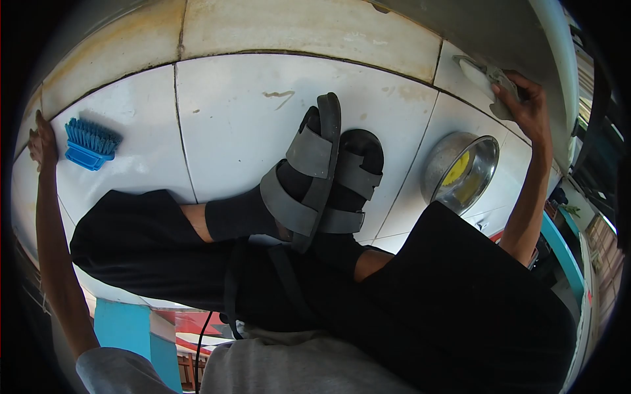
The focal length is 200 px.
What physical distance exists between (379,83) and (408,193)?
25.4cm

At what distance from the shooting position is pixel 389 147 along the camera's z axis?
1.078 feet

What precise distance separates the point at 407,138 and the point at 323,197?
0.207 m

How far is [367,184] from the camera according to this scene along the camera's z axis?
30.4 cm

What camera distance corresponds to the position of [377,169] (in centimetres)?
32.7

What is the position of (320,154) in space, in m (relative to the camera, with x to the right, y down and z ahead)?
(0.000, -0.048, 0.198)

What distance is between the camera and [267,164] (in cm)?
28.7

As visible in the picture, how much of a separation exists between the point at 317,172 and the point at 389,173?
0.692ft

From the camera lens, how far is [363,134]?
27.8 centimetres

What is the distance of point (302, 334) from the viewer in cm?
26.0

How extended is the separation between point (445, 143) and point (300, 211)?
0.290m

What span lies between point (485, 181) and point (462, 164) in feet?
0.353

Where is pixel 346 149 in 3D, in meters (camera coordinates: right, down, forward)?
(0.036, -0.077, 0.286)

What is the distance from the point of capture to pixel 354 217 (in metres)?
0.327

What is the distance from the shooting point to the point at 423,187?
0.375 meters

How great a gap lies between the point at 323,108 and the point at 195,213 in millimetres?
236

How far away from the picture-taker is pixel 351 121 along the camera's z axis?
27.7cm

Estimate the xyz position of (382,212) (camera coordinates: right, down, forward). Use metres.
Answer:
(0.147, 0.023, 0.468)
